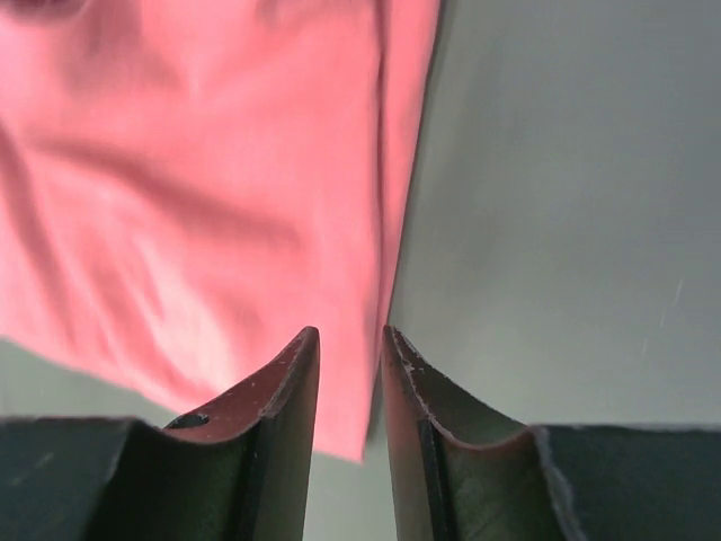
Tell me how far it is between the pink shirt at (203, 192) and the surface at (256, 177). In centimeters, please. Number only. 3.4
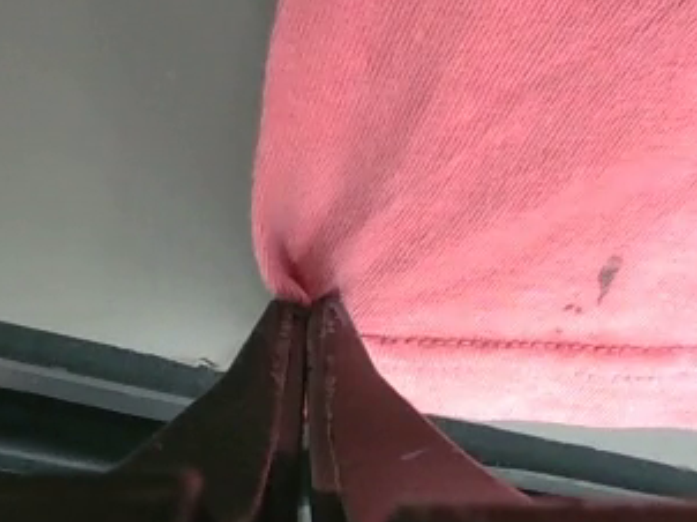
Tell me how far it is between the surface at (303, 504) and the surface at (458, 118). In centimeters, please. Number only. 5.6
